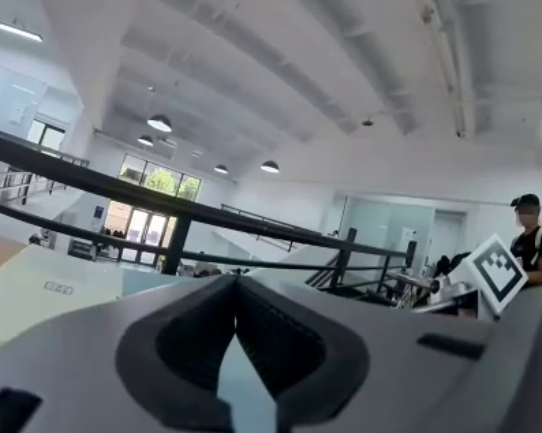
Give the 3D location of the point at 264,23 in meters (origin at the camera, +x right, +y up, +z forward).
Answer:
(0.012, 2.887, 2.325)

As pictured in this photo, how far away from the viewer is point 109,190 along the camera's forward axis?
0.609 metres

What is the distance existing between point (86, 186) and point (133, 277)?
1.233ft

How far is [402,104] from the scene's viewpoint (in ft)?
11.420

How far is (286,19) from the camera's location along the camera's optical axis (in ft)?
7.172

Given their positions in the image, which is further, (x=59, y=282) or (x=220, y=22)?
(x=220, y=22)

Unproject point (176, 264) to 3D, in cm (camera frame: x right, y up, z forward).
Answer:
(-41.6, -22.7, 87.4)

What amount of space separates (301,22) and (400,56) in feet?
5.253

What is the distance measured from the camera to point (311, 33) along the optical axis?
7.782ft

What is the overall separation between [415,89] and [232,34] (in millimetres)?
3332

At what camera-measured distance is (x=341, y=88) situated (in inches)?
139.55

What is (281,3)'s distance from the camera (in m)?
1.901

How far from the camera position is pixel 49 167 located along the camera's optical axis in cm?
44.8

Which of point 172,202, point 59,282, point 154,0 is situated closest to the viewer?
point 59,282

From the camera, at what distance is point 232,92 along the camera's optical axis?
4105 millimetres

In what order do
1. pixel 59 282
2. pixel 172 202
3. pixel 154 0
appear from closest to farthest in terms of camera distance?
1. pixel 59 282
2. pixel 172 202
3. pixel 154 0

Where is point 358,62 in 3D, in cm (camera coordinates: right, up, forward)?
(149.4, 236.0, 266.9)

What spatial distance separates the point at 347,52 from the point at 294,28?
2.940ft

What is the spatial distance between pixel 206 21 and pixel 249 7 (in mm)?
803

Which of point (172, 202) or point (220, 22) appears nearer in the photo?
point (172, 202)

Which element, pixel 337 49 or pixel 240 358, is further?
pixel 337 49

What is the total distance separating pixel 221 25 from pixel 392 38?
2653mm

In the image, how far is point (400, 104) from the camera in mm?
3491
